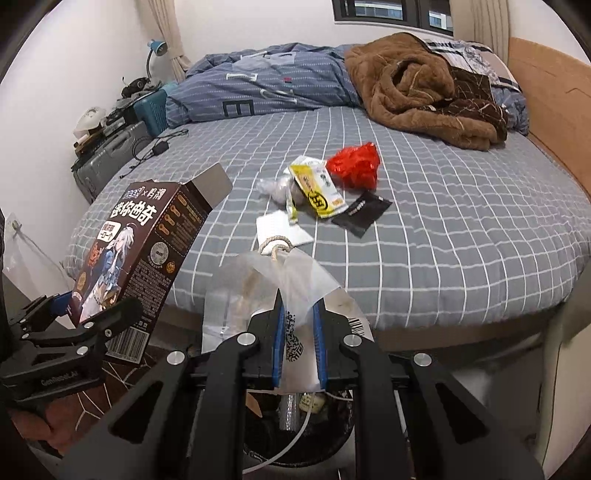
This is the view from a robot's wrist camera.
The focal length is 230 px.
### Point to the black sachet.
361,213

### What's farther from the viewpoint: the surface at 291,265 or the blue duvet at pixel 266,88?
The blue duvet at pixel 266,88

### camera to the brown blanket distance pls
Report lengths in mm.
Around 607 mm

